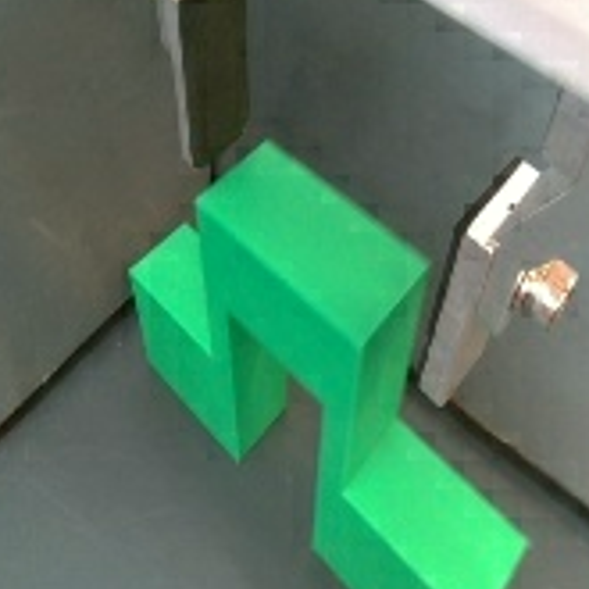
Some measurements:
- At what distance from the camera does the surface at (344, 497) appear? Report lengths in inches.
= 6.9
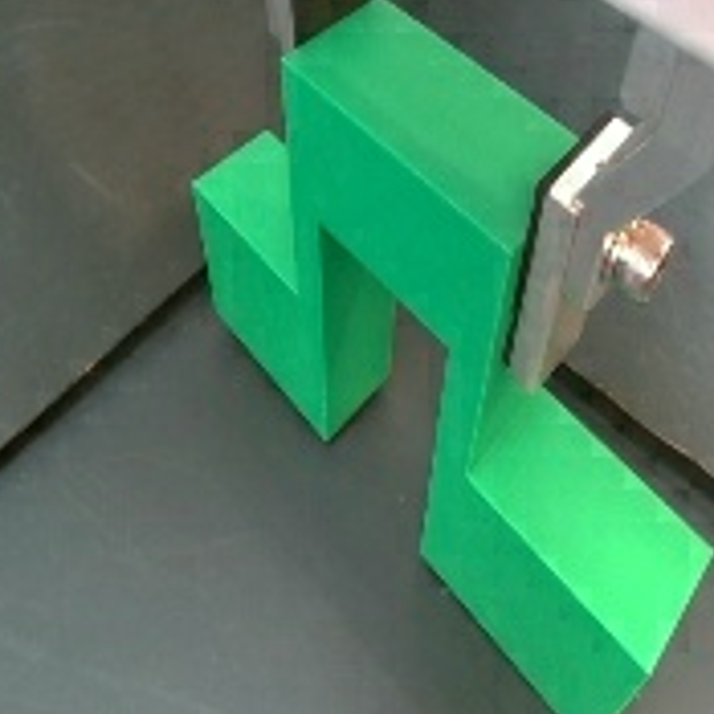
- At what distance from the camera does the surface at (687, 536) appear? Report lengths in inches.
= 6.1
